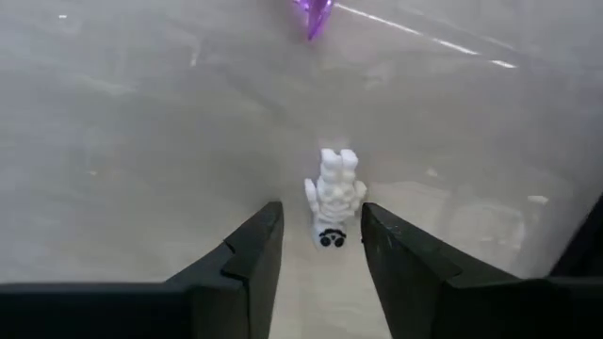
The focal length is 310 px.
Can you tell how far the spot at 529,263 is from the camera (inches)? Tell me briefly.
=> Relative to the camera, the spot at 529,263 sits at a depth of 4.7 inches.
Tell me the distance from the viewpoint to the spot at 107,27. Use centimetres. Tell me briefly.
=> From where the picture was taken, the spot at 107,27 is about 6.6 centimetres away.
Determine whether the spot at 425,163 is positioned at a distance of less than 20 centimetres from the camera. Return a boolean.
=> true
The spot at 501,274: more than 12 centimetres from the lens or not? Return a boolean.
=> false
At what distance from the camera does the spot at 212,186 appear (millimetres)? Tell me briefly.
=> The depth of the spot at 212,186 is 84 millimetres.
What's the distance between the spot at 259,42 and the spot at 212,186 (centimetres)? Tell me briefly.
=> The distance separating the spot at 259,42 and the spot at 212,186 is roughly 3.9 centimetres.
